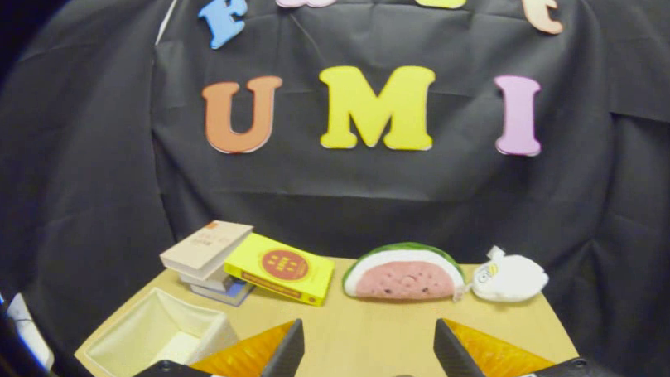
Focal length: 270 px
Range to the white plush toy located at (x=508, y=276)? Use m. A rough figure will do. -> 0.50 metres
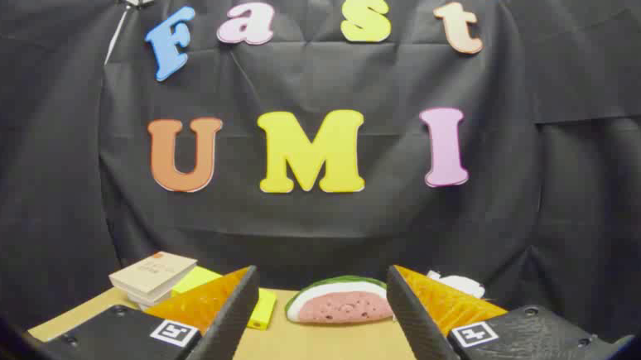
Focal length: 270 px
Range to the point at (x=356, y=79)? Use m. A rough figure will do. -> 0.86 metres
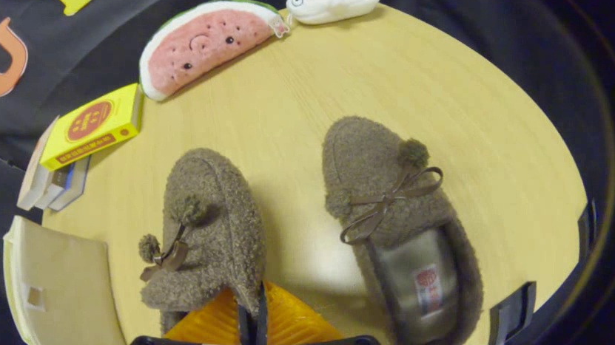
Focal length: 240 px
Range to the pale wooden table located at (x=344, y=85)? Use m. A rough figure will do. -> 0.30 metres
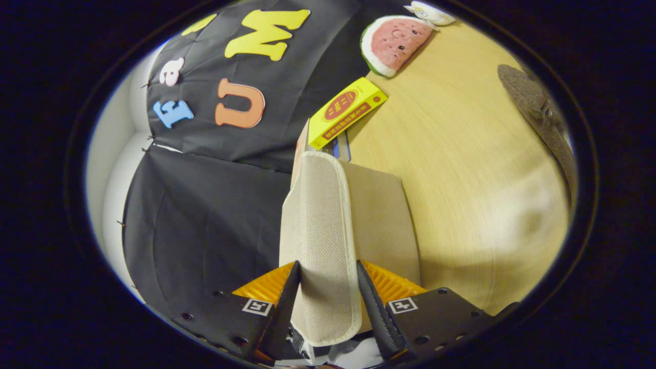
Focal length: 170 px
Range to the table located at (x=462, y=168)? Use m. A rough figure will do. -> 0.17 metres
